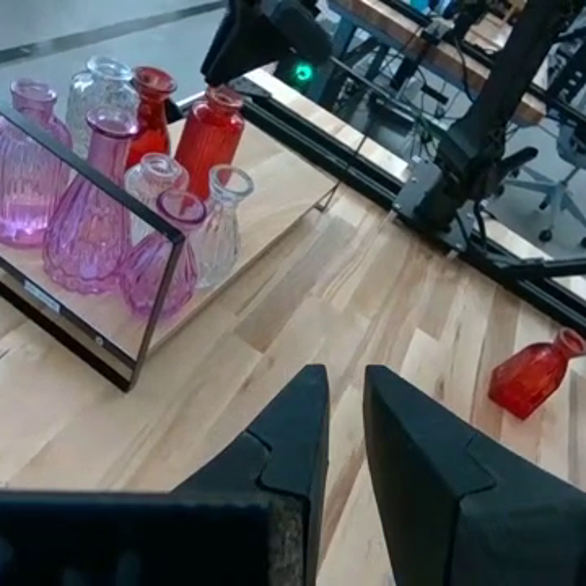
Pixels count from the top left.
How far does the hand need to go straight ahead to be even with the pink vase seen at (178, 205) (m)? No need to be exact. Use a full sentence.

The forward offset of the pink vase seen at (178, 205) from the gripper's fingertips along the approach axis is 0.28 m.

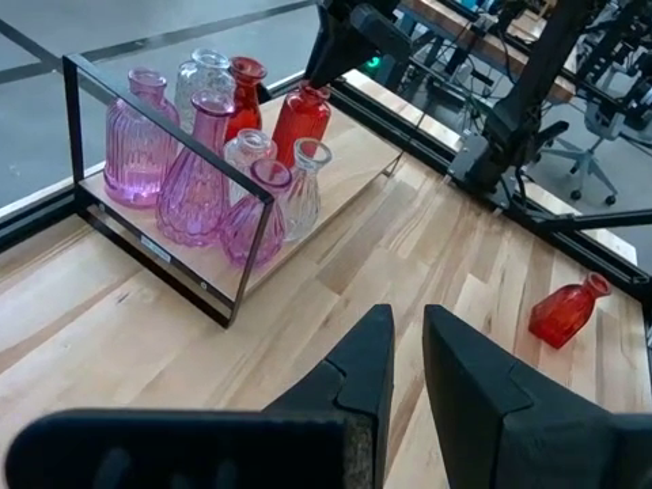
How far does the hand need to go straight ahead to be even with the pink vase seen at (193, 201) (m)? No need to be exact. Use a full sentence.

The forward offset of the pink vase seen at (193, 201) from the gripper's fingertips along the approach axis is 0.30 m.

